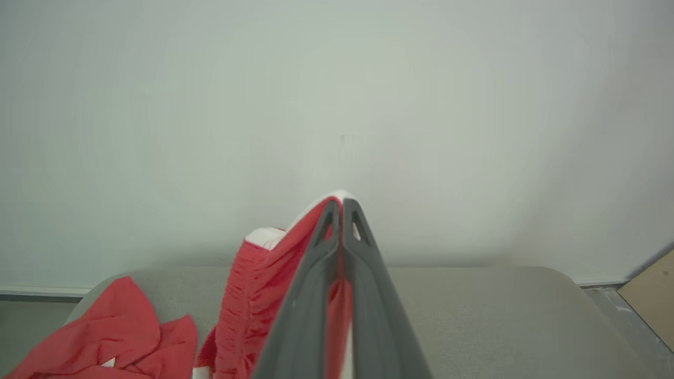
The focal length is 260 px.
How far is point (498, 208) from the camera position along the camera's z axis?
677mm

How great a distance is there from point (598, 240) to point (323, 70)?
1.13 metres

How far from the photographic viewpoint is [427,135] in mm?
514

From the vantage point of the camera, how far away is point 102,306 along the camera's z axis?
1.265 feet

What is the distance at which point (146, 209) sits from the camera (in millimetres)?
508

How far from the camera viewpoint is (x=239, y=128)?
44.6 centimetres

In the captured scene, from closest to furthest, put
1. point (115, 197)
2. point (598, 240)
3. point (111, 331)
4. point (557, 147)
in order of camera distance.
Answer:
point (111, 331) → point (115, 197) → point (557, 147) → point (598, 240)

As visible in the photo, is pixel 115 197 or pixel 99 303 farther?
pixel 115 197

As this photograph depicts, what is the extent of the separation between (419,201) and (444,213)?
0.294ft

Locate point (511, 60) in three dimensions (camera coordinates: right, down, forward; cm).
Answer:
(31.7, -25.7, 44.6)

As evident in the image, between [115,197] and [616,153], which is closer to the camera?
[115,197]

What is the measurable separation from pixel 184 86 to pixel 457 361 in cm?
64.6

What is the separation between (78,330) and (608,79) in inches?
41.73

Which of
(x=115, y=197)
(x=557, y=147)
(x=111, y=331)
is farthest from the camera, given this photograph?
(x=557, y=147)

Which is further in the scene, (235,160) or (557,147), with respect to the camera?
(557,147)

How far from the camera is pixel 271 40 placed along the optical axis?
14.86 inches

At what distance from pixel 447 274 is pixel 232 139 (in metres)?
0.56

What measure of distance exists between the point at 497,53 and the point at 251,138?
1.533ft

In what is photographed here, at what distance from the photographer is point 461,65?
441 millimetres

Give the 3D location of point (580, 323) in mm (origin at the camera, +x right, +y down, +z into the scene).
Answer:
(557, 282, 545)

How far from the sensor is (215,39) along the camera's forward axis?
36.5 cm

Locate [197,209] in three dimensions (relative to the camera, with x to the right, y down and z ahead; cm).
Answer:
(-29.4, 1.8, 52.8)

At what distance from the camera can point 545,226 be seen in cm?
75.9
